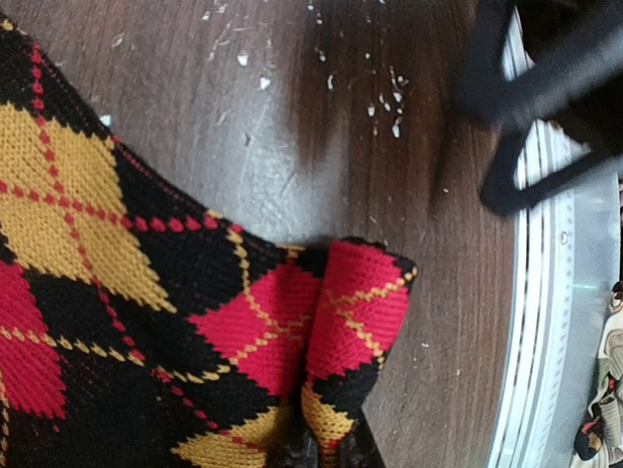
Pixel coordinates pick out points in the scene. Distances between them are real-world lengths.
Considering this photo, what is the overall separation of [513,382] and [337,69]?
0.679ft

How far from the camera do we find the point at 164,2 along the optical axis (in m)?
0.074

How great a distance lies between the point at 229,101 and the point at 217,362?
0.066 metres

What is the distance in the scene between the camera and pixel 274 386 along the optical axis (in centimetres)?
8.0

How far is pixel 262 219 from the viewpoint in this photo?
90 mm

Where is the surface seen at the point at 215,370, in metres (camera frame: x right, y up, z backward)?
(-0.022, -0.031, -0.072)

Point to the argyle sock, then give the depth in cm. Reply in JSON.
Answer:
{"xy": [114, 323], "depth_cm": 6.2}

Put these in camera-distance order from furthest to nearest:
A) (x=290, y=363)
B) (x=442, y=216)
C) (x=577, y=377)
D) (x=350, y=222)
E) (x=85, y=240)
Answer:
(x=577, y=377), (x=442, y=216), (x=350, y=222), (x=290, y=363), (x=85, y=240)

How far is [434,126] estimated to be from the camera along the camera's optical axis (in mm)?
132

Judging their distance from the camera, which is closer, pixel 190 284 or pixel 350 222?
pixel 190 284

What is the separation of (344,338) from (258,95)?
0.224 ft

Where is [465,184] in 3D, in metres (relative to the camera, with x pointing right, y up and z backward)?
(0.071, 0.023, -0.144)

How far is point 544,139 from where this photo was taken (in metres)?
0.208

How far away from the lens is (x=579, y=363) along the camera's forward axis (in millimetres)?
280

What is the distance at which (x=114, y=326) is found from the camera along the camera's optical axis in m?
0.062

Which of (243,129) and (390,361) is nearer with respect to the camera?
(243,129)

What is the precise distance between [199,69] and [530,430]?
316mm

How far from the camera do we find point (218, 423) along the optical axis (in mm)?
73
